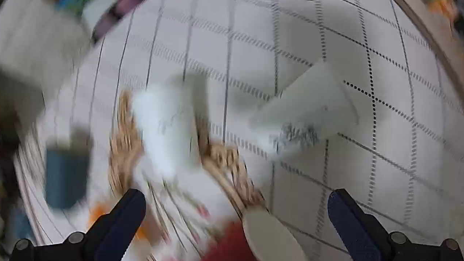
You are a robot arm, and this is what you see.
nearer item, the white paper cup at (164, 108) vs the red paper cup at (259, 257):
red paper cup
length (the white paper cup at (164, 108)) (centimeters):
9.1
